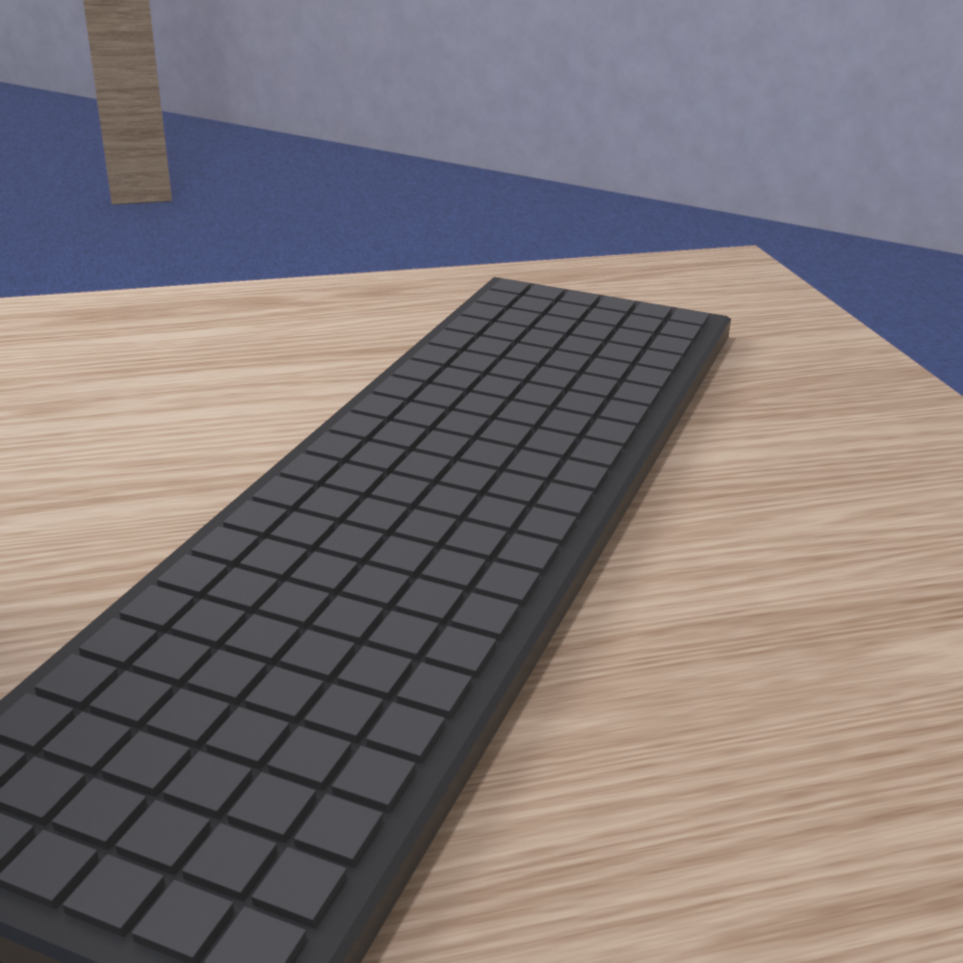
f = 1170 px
### Camera-to-keyboard @ x=334, y=645 range?
(A) 34.8 cm
(B) 20.7 cm
(A)

### How far does the camera sit from the point at x=94, y=605?
(A) 39.0 cm
(B) 82.1 cm
(A)

### Which is farther from the spot the photo was taken from, the point at x=185, y=528 or the point at x=252, y=278?
(A) the point at x=252, y=278
(B) the point at x=185, y=528
(A)

### How far are the point at x=252, y=278 and the keyboard @ x=334, y=645 from each other?
(A) 239.8 cm
(B) 74.6 cm
(C) 133.7 cm
(A)

### Under 81 cm from the camera, the point at x=297, y=388?
(A) Yes
(B) No
(A)

### Which is further into the scene, the point at x=20, y=375 or the point at x=328, y=462?
(A) the point at x=328, y=462
(B) the point at x=20, y=375
(B)

### Tell me the distance between the point at x=144, y=687 and the point at x=20, y=375.
(A) 26.5 cm
(B) 96.8 cm
(C) 185.2 cm
(D) 50.6 cm
(A)

